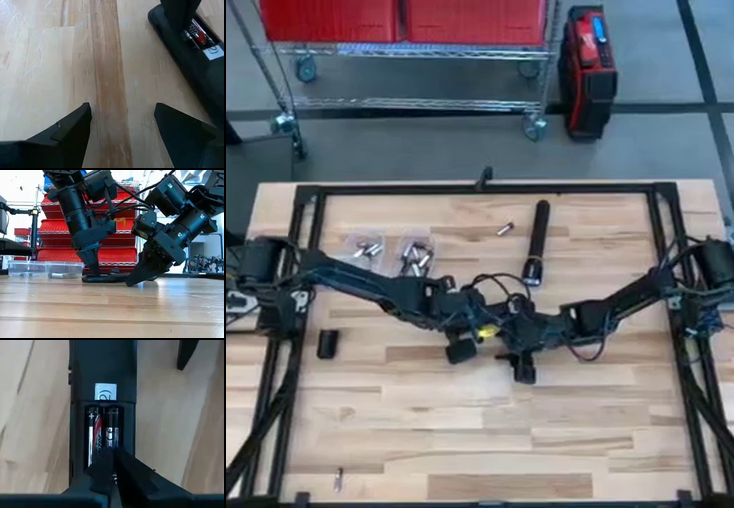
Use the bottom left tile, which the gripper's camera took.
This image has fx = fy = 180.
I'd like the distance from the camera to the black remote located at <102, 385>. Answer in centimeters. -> 9.6 cm.
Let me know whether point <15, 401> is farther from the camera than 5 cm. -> Yep.
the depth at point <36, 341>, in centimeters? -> 11.1 cm.
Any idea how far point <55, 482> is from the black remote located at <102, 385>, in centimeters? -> 6.6 cm.
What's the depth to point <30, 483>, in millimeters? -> 111 mm.
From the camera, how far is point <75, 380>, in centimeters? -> 9.7 cm.
